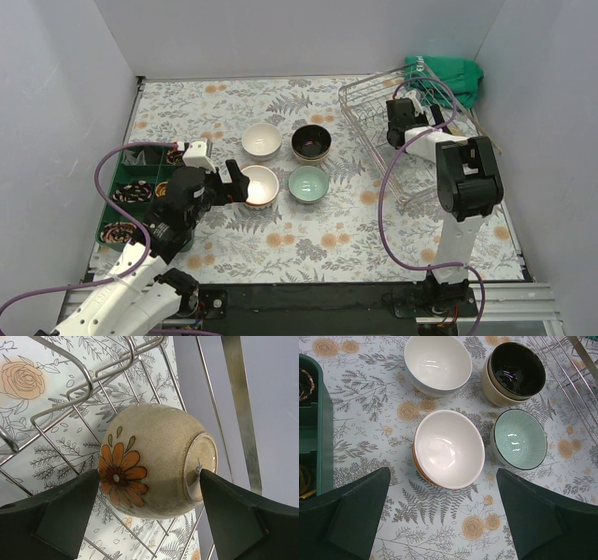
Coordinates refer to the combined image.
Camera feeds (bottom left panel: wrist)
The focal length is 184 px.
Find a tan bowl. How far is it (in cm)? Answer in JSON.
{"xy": [154, 462], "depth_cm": 12.0}
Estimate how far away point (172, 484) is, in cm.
12.1
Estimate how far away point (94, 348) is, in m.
0.170
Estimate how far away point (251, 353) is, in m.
0.239
